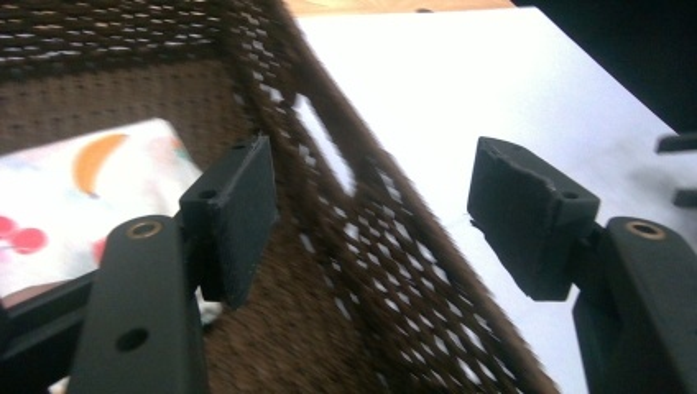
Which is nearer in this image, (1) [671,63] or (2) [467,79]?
(2) [467,79]

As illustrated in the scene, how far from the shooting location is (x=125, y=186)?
0.232 m

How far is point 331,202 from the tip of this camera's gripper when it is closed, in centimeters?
11.9

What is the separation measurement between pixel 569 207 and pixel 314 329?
18.6 cm

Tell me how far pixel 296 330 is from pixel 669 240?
0.650ft

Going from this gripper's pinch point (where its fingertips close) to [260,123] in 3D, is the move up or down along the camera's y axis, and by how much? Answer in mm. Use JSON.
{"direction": "up", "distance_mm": 55}

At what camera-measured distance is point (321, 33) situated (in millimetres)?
414

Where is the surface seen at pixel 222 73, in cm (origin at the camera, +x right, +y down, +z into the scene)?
(-11.6, -11.4, 32.7)

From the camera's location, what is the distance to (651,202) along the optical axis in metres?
0.429

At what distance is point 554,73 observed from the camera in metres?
0.537

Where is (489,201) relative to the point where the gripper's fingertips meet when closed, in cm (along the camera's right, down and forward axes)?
(3.6, 0.6, -0.5)

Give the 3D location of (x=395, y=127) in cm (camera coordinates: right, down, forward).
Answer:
(4.8, -7.1, 36.4)

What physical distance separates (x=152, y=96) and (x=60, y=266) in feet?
0.500

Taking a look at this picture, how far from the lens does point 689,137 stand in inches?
16.10

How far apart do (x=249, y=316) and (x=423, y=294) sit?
11.2cm

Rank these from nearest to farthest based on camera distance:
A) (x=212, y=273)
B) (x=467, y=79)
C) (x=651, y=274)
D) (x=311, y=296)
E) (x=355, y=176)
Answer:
(x=651, y=274) → (x=212, y=273) → (x=355, y=176) → (x=311, y=296) → (x=467, y=79)

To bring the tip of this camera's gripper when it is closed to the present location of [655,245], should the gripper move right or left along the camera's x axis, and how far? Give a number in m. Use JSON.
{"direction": "right", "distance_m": 0.054}

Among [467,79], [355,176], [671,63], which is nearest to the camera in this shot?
[355,176]

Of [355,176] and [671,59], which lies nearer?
[355,176]

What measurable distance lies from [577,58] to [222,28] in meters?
0.573

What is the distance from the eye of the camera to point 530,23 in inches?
24.19

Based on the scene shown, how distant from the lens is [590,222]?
78 millimetres

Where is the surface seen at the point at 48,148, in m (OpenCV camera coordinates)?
(-0.194, -0.031, 0.228)

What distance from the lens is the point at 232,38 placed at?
303 millimetres

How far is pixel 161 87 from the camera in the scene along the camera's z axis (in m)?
0.298

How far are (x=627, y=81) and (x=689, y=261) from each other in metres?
0.812

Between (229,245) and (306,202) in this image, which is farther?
(306,202)
